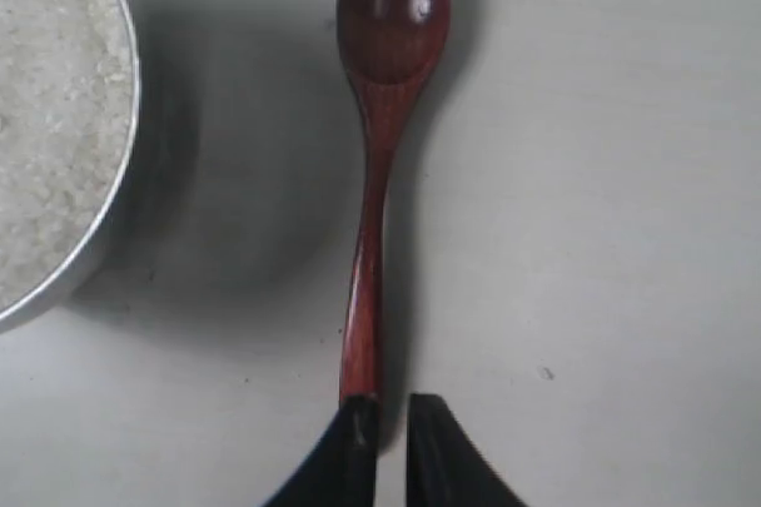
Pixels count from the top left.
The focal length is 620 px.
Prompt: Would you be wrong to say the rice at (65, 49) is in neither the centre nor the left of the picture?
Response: yes

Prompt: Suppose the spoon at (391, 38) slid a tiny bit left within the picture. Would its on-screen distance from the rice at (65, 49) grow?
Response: no

